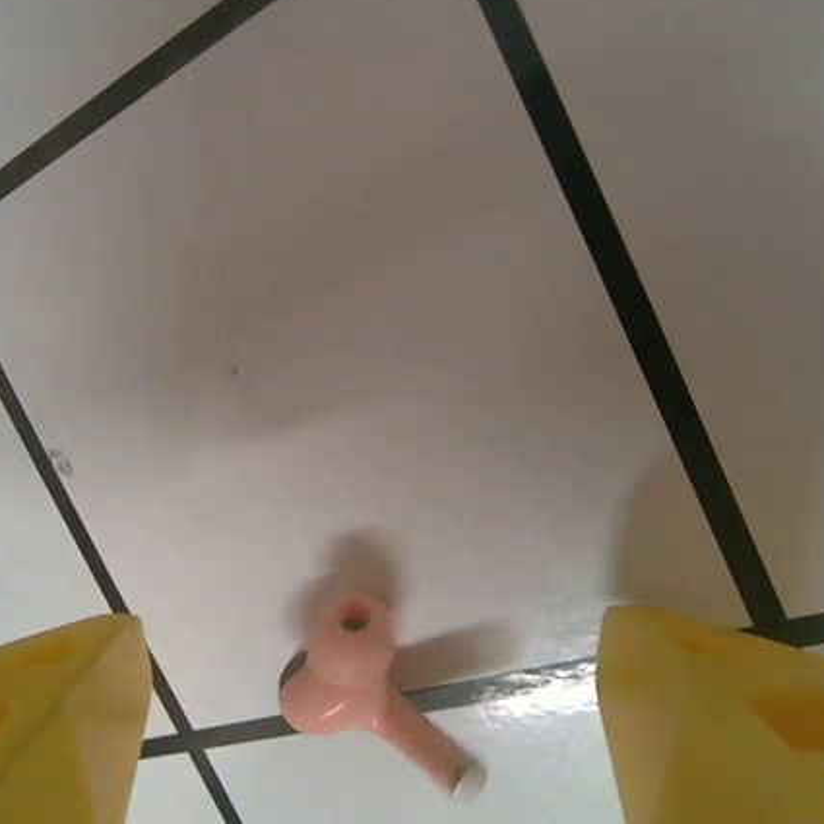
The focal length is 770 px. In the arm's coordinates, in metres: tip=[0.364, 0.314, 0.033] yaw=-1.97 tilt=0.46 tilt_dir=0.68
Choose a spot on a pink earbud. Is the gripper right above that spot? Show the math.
Pink earbud: pixel (355, 679)
Spot straight below the gripper: (424, 573)
Gap right in the picture ≈ -0.007 m
Gap up in the picture ≈ -0.013 m
Picture right, in the arm's axes = (cos(yaw), sin(yaw)) = (cos(-1.97), sin(-1.97)) = (-0.389, -0.921)
Picture up, in the arm's axes = (-sin(yaw), cos(yaw)) = (0.921, -0.389)
Move = gap right * picture right + gap up * picture up = -0.007 * (-0.389, -0.921) + (-0.013) * (0.921, -0.389) = (-0.009, 0.012) m
Target = tip + move = (0.364, 0.314) + (-0.009, 0.012) = (0.355, 0.326) m
Distance to move = sqrt((-0.009)^2 + 0.012^2) = 0.015 m
Lined up (within 0.02 m)? 0.015 < 0.02, so yes
